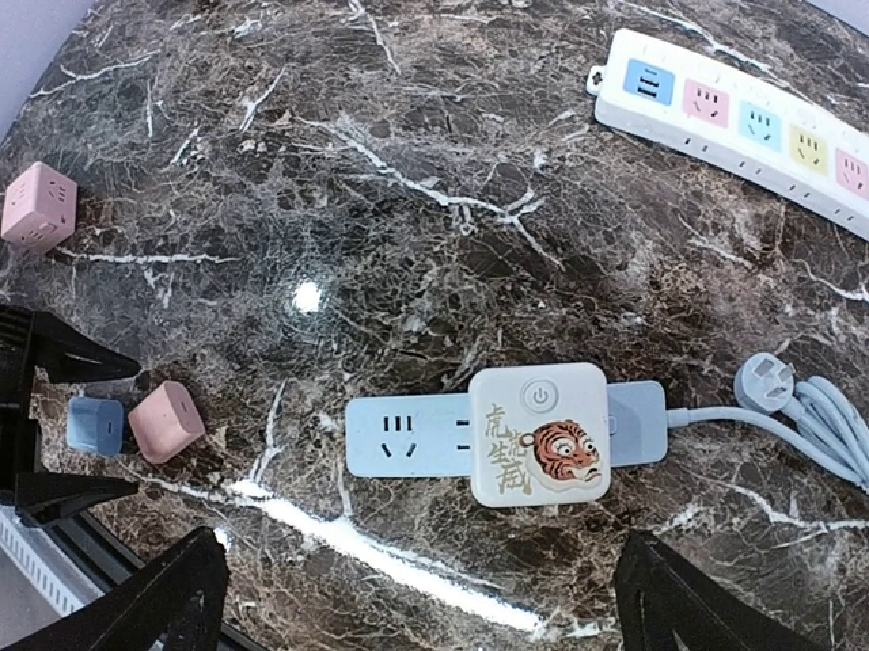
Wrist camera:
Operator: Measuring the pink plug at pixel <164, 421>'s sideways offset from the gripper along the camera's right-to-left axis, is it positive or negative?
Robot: Positive
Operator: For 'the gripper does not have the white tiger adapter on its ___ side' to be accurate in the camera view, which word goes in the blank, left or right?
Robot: Left
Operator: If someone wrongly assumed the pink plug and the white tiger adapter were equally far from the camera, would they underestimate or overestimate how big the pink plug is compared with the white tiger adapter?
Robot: Underestimate
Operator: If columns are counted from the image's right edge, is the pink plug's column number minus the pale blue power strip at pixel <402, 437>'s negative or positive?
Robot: Positive
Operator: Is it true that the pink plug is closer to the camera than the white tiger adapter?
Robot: No
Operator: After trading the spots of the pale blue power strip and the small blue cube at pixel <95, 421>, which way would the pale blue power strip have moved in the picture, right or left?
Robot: Left
